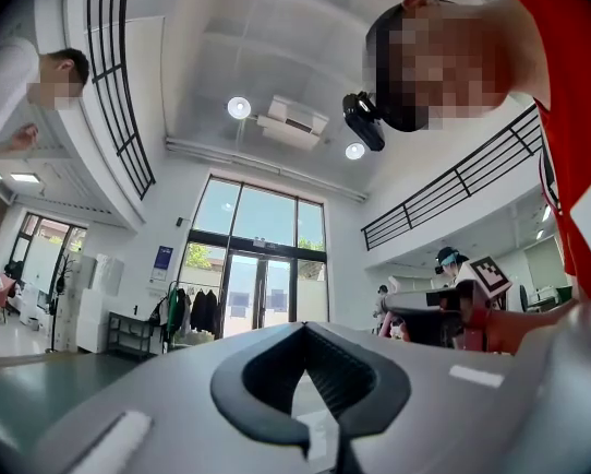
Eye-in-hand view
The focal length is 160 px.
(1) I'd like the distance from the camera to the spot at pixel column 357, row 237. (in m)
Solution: 4.808m
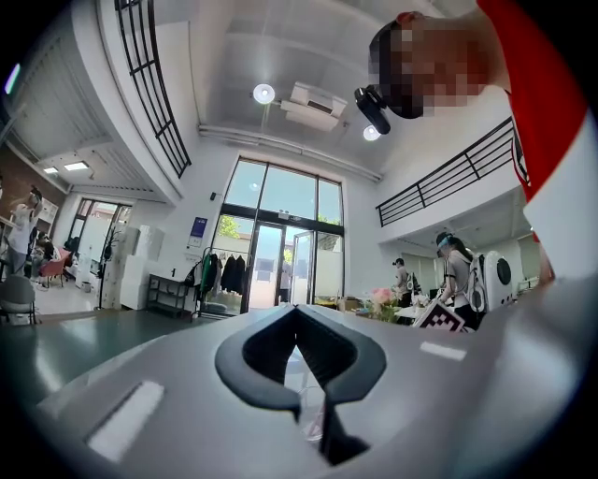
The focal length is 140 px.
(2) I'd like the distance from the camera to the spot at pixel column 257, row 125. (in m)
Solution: 3.744m
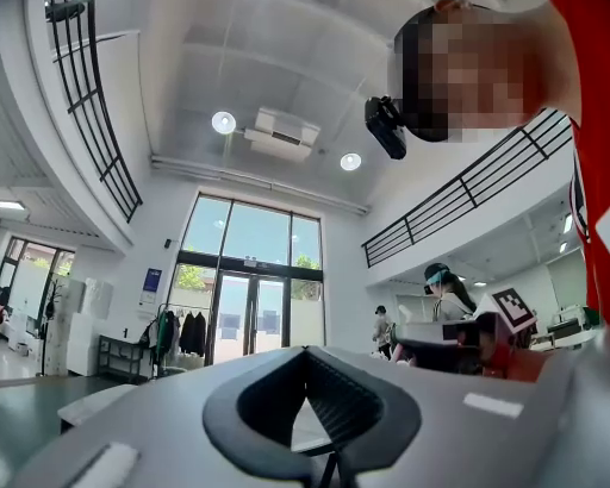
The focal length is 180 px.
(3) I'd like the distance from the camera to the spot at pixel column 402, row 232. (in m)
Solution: 4.068m
